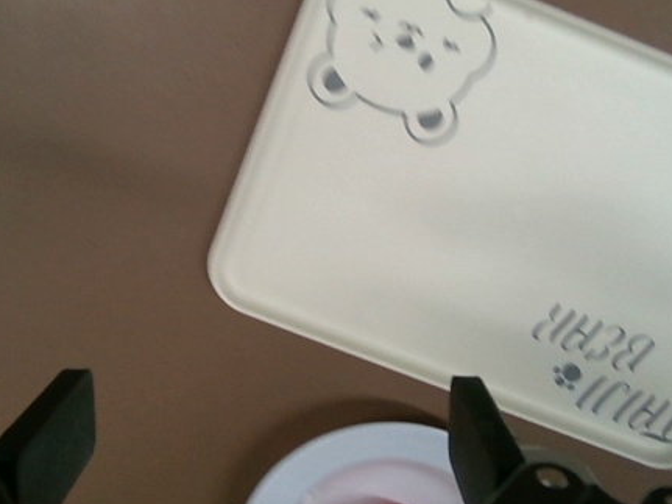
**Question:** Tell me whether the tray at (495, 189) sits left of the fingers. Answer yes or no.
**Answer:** no

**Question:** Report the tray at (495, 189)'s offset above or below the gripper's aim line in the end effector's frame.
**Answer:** up 1.3 inches

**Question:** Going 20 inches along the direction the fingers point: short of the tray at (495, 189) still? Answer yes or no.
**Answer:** no

